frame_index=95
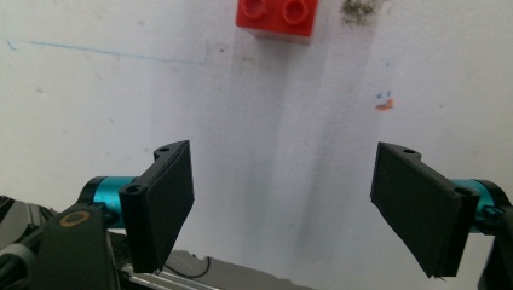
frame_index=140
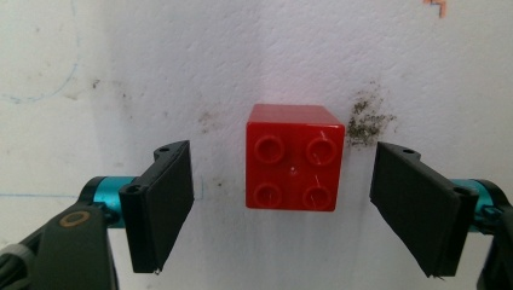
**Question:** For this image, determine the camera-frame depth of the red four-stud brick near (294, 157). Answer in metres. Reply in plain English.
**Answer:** Depth: 0.089 m.

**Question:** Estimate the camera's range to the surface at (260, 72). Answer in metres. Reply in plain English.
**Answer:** Maybe 0.115 m.

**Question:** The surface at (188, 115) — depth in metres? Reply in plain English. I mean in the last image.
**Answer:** It's about 0.122 m away.

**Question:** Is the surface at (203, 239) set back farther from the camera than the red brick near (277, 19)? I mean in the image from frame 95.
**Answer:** Yes

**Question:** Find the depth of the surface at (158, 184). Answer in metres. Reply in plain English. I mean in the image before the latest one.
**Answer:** Estimated at 0.074 m.

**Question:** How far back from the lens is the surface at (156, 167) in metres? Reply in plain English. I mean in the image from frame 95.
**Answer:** About 0.080 m from the camera.

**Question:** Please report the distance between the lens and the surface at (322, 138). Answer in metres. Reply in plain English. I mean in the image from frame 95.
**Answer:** Close to 0.152 m.

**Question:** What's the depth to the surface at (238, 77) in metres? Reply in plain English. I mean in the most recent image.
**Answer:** Roughly 0.116 m.

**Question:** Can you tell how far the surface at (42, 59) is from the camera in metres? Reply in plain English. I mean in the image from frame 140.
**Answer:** About 0.118 m.

